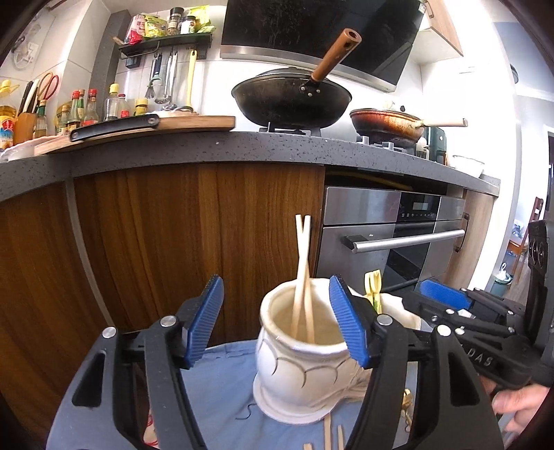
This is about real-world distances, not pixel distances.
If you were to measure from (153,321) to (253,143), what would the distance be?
40.4 centimetres

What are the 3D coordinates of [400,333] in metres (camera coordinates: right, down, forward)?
(0.049, 0.042, 0.065)

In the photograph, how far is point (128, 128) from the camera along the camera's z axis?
0.581ft

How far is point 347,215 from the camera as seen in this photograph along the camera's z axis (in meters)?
0.401

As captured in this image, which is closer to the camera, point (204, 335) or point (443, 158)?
point (204, 335)

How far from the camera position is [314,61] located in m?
0.713

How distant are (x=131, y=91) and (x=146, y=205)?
2.411ft

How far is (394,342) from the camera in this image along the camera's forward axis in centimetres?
6.1

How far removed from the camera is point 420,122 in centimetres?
54.7

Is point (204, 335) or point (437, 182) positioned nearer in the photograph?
point (204, 335)

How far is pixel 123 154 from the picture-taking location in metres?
0.242

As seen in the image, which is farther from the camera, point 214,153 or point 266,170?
point 266,170

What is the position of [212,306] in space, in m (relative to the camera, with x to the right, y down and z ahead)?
(-0.032, 0.040, 0.100)

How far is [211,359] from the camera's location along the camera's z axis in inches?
9.09

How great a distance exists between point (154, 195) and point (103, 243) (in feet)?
0.474

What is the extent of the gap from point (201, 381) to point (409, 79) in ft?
5.227

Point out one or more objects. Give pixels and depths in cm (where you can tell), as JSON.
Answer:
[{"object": "white ceramic holder", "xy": [297, 374], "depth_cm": 12.2}, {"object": "blue cloth", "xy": [221, 415]}]

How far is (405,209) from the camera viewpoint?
1.447 feet
